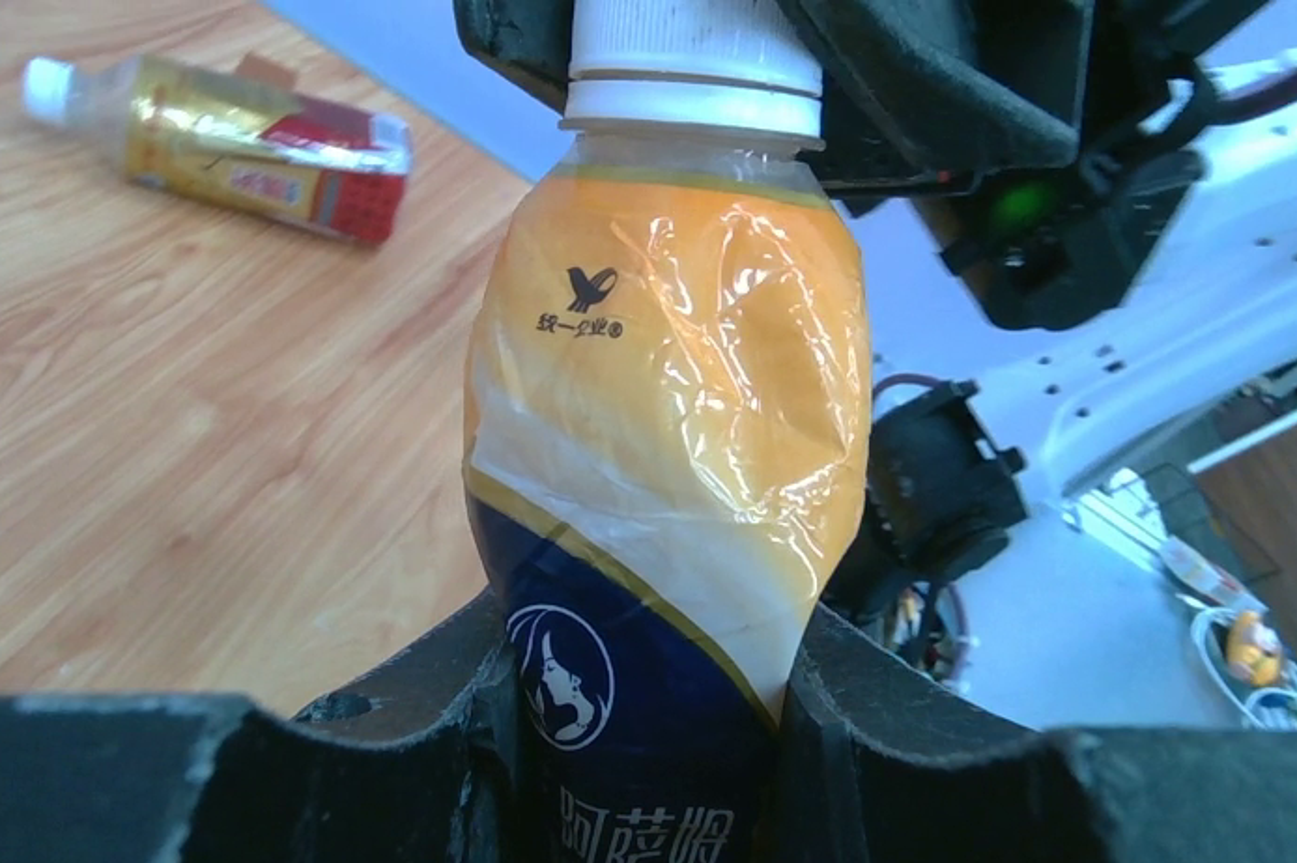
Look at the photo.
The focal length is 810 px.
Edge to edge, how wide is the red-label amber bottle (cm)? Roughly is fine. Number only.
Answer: 7
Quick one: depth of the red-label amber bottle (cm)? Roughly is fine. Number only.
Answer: 42
